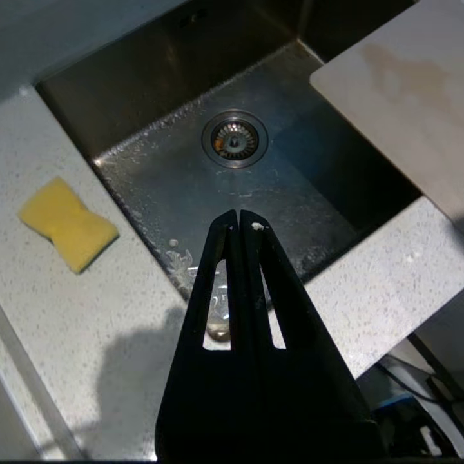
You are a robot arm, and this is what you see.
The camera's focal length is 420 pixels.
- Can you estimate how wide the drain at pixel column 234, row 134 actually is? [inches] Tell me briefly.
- To grasp the drain at pixel column 234, row 134, the gripper must open about 4.5 inches.
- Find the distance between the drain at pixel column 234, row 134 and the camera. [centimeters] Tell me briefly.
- The drain at pixel column 234, row 134 lies at roughly 73.7 centimeters from the camera.
